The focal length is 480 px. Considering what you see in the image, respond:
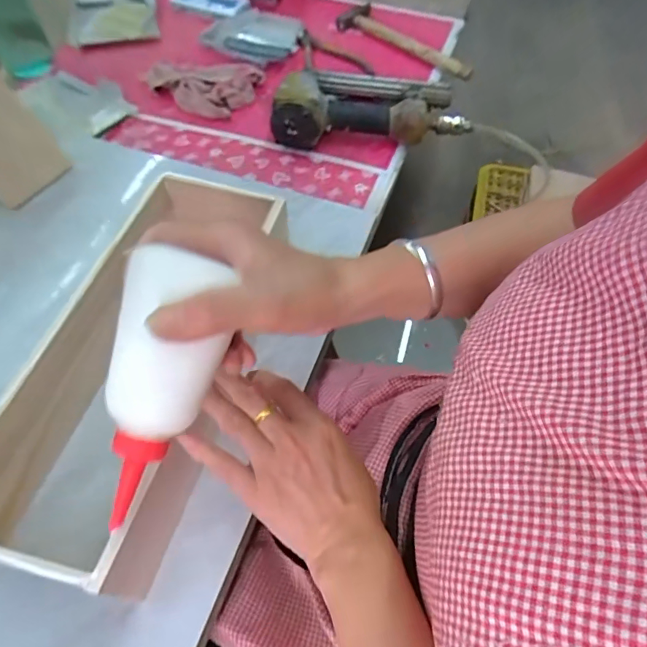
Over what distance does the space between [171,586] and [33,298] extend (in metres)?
0.331

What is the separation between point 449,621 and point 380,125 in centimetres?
58.9

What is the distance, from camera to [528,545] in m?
0.166

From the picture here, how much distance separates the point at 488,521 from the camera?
0.605 ft

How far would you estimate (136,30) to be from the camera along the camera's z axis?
2.678ft

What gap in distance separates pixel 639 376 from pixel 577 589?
3.05 inches

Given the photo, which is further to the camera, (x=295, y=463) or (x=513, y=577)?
(x=295, y=463)

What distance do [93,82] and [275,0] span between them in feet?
1.133

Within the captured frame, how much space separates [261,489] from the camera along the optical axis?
0.317 metres

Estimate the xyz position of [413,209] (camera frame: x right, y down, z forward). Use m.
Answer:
(0.313, -0.386, 1.655)

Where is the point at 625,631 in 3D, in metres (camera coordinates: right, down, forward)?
(0.088, 0.090, 0.130)

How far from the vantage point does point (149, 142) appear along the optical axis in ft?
2.214

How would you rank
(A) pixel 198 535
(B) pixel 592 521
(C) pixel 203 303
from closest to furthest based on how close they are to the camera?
(B) pixel 592 521 < (C) pixel 203 303 < (A) pixel 198 535

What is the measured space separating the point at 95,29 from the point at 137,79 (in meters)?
0.145

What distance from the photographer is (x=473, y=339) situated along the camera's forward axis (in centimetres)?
28.1

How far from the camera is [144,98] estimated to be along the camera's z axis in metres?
0.707

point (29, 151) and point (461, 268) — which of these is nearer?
point (461, 268)

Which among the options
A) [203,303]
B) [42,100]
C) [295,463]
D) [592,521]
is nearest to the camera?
[592,521]

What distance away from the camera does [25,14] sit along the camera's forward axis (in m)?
0.766

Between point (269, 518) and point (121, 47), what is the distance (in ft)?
2.572

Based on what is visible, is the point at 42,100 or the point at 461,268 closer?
the point at 461,268

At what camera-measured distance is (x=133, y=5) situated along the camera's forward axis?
2.819ft

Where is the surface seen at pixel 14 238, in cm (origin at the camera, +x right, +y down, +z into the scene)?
(-32.8, -8.8, 53.2)
